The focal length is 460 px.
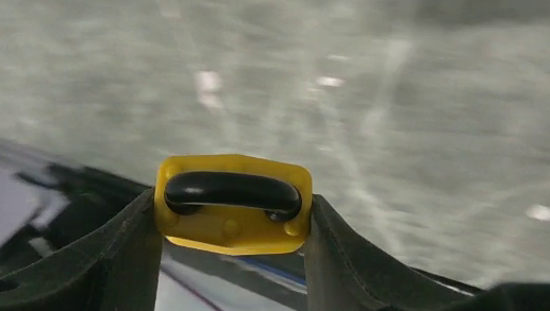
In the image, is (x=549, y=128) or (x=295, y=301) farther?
(x=295, y=301)

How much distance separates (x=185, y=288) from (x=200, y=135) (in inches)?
13.12

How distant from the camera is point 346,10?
0.591 feet

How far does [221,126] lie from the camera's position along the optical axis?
28.6cm

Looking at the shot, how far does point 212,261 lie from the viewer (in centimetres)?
45.8

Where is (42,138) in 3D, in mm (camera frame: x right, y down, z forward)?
(-260, -19, 500)

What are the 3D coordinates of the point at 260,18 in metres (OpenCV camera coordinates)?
(-0.007, -0.062, 0.207)

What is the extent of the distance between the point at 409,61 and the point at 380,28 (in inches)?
0.68

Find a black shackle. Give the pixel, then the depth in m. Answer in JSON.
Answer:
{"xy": [234, 190], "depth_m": 0.120}

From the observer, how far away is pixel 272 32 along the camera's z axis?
0.209m

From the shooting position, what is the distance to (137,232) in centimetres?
10.6

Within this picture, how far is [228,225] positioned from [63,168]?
462 millimetres

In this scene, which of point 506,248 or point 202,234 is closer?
point 202,234

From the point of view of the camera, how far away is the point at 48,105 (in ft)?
1.385

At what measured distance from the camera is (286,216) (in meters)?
0.127

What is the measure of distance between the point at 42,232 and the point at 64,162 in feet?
0.347

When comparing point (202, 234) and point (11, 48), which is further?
point (11, 48)

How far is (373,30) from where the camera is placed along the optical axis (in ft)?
0.592
